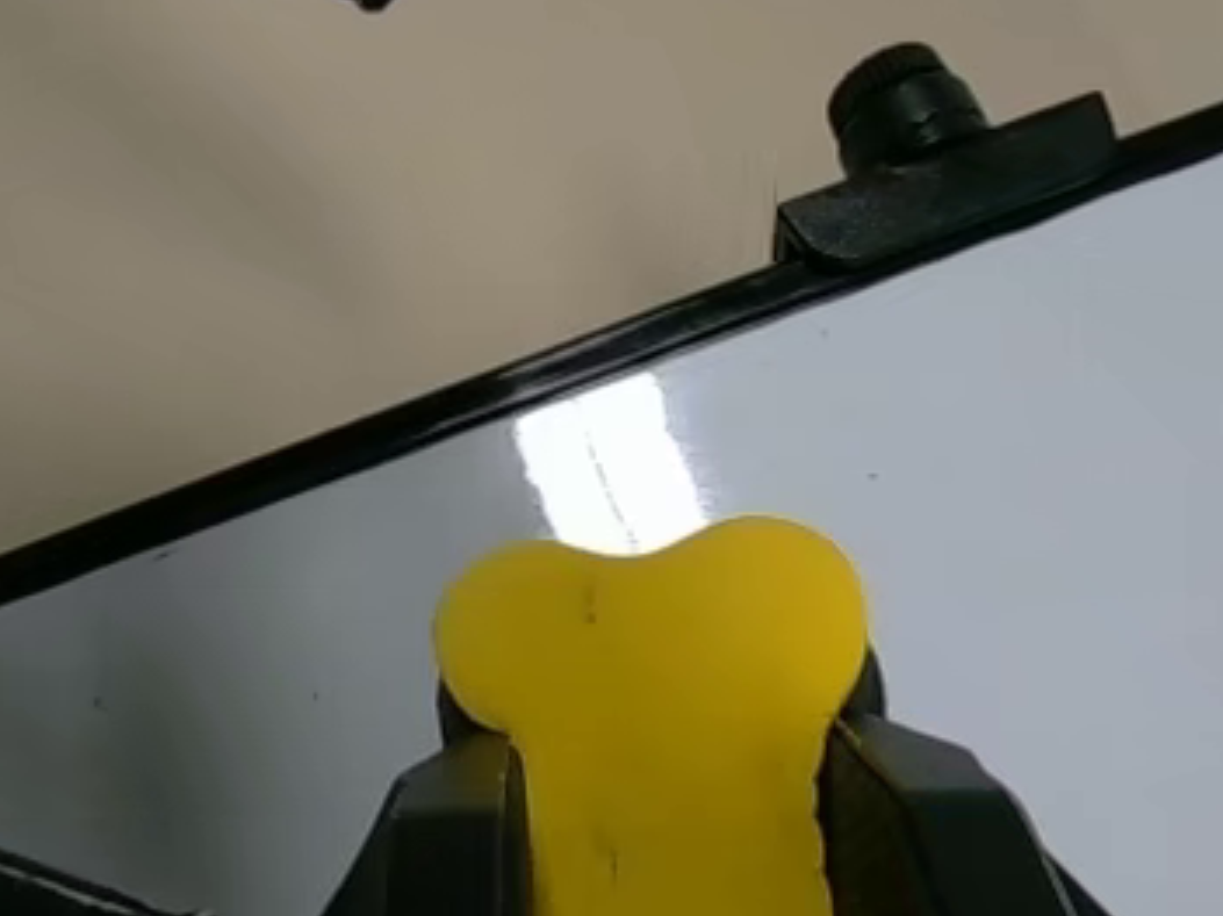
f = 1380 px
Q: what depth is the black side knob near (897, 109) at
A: The depth is 125 millimetres.
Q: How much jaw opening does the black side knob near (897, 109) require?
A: That'd be about 12 millimetres.
